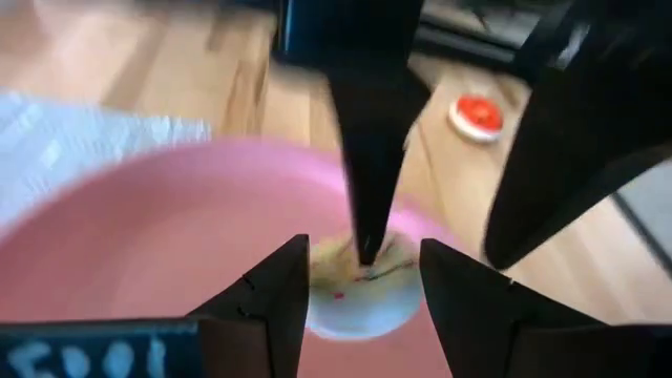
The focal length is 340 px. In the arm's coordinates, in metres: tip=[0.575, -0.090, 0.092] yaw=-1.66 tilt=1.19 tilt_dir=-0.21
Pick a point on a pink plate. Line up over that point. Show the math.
Pink plate: pixel (150, 235)
Spot straight below the gripper: (370, 252)
Error right in the picture: about -0.083 m
Error up in the picture: about 0.030 m
Picture right, in the arm's axes = (cos(yaw), sin(yaw)) = (cos(-1.66), sin(-1.66)) = (-0.089, -0.996)
Picture up, in the arm's axes = (-sin(yaw), cos(yaw)) = (0.996, -0.089)
Move = error right * picture right + error up * picture up = -0.083 * (-0.089, -0.996) + 0.030 * (0.996, -0.089) = (0.037, 0.080) m
Target = tip + move = (0.575, -0.090) + (0.037, 0.080) = (0.612, -0.010) m
Length of the move = sqrt(0.037^2 + 0.080^2) = 0.088 m
Already lined up (within 0.02 m)? 0.088 >= 0.02, so no
